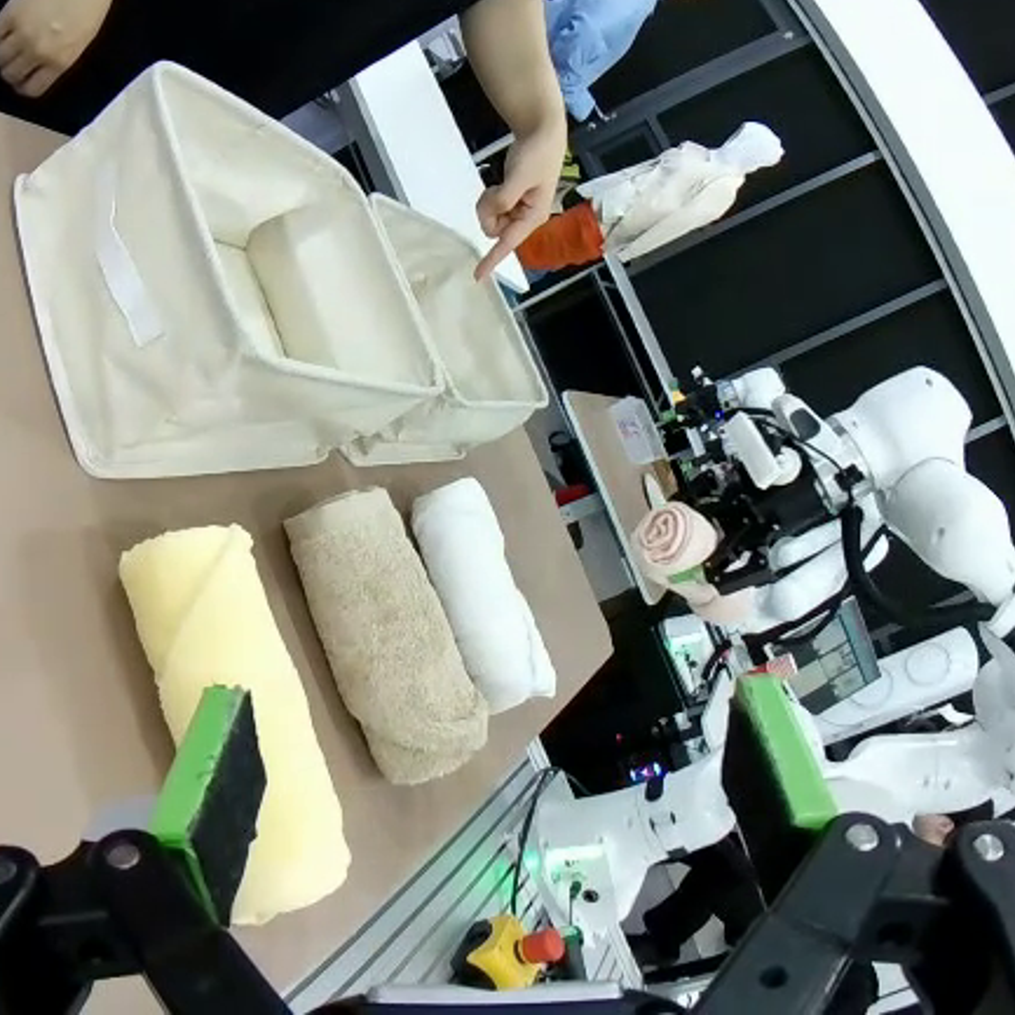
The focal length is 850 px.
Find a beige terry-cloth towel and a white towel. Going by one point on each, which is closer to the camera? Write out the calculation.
Beige terry-cloth towel: pixel (409, 692), depth ≈ 55.9 cm
White towel: pixel (455, 528), depth ≈ 77.7 cm
Compare the depths: 55.9 < 77.7
Closer to the camera: beige terry-cloth towel
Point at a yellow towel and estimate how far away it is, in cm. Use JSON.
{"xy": [207, 627], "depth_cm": 41.7}
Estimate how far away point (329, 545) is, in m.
0.574
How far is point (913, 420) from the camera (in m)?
0.771
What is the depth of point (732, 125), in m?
3.993
